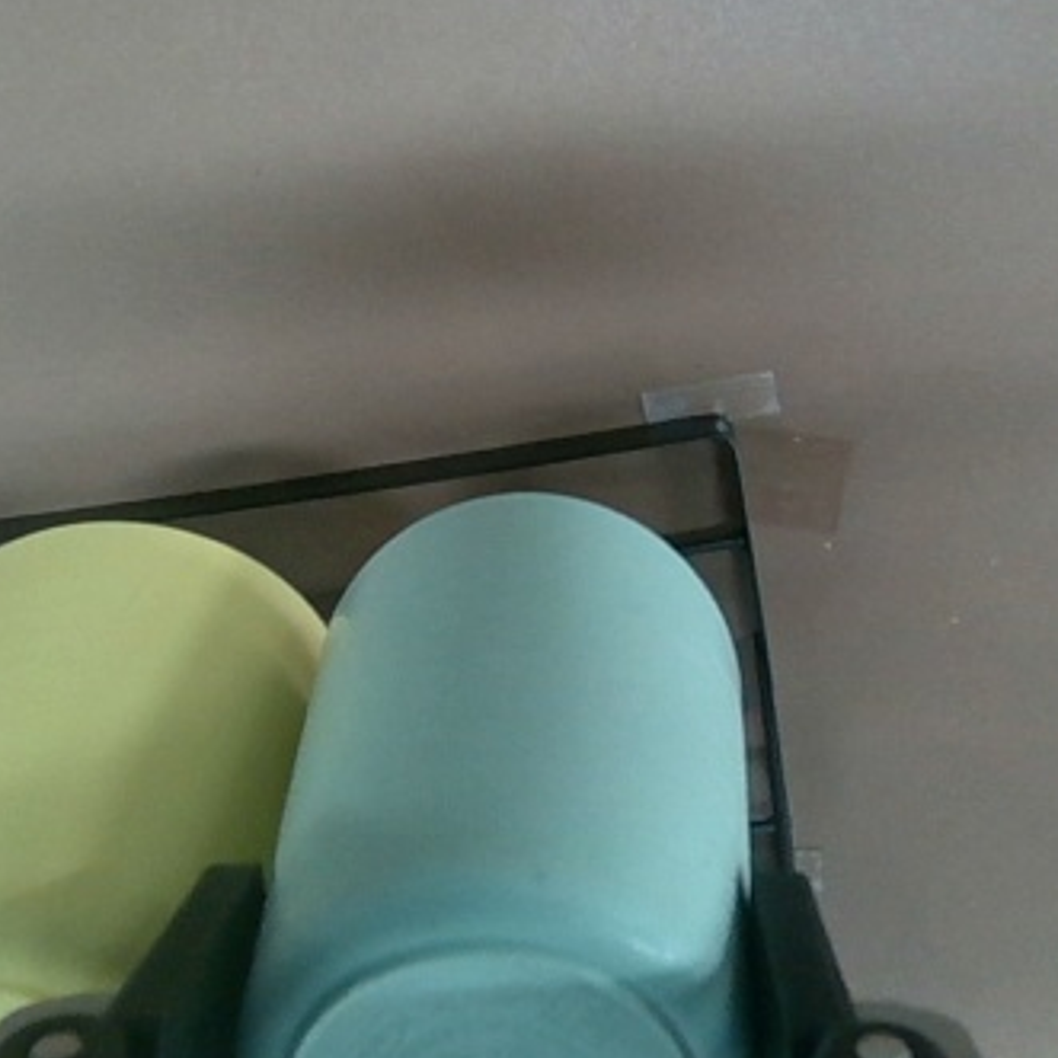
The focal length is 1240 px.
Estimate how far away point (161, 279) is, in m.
0.28
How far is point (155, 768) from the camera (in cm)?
16.6
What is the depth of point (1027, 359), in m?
0.28
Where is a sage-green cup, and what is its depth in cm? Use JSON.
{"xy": [506, 861], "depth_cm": 12.6}
